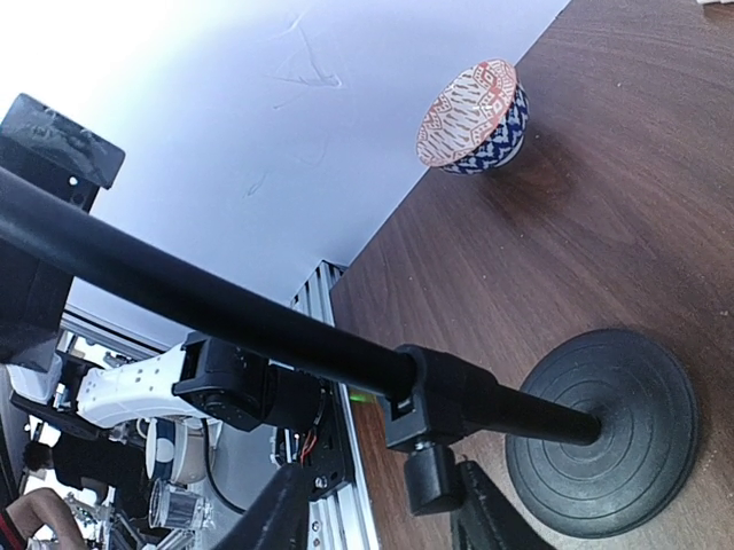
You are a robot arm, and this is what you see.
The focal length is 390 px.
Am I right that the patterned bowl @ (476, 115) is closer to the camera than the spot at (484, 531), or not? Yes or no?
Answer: no
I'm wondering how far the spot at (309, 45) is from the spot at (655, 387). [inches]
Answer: approx 17 in
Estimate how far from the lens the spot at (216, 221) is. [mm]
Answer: The spot at (216, 221) sits about 492 mm away.
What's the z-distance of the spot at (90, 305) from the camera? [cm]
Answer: It's roughly 51 cm from the lens.
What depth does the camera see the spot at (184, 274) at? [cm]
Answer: Around 7 cm.
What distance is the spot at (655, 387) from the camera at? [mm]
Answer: Looks like 146 mm.
